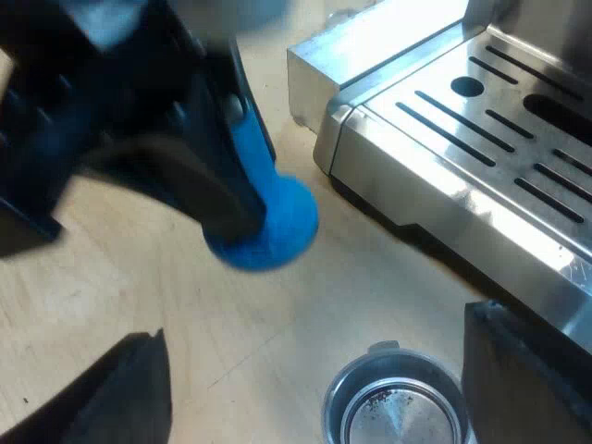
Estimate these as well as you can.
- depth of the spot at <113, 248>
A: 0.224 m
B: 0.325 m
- B: 0.325 m
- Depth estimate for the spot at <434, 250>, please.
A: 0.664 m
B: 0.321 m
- B: 0.321 m
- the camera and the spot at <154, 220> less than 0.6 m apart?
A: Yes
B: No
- A: Yes
